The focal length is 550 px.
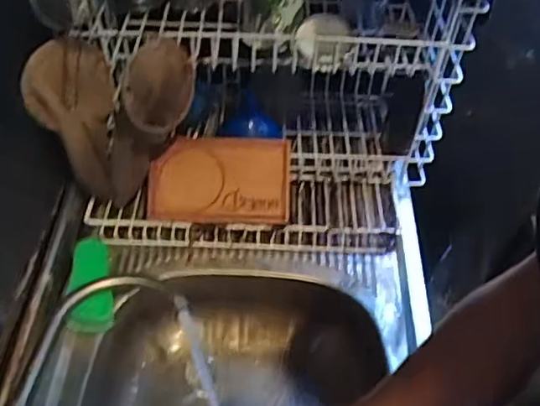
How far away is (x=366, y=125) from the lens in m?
0.945

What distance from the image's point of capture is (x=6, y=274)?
0.607 meters

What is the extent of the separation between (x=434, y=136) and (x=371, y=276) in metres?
0.219

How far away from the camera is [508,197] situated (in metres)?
1.093

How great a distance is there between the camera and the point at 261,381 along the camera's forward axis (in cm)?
79.5

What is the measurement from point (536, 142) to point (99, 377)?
34.69 inches

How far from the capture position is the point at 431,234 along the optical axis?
112.9cm

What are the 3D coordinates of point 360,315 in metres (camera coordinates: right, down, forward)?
(0.125, 0.154, 0.759)

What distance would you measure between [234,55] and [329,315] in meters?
0.371

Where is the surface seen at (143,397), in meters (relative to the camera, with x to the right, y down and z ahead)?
(-0.172, 0.265, 0.757)

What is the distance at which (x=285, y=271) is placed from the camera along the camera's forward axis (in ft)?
2.565

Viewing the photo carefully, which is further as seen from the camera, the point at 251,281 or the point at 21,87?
the point at 251,281

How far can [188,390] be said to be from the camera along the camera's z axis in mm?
777

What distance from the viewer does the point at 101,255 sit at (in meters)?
0.768

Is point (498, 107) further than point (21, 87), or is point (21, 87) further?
point (498, 107)

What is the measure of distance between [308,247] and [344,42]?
28.7 centimetres

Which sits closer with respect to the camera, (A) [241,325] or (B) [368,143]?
(A) [241,325]

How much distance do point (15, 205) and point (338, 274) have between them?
1.394 feet

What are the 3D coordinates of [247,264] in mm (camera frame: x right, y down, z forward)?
(-31, 86, 773)

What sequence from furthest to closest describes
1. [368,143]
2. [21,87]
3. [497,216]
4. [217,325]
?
[497,216] > [368,143] > [217,325] > [21,87]

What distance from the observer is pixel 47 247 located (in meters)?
0.692

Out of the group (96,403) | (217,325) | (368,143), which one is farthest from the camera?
(368,143)

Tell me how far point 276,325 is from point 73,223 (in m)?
0.329
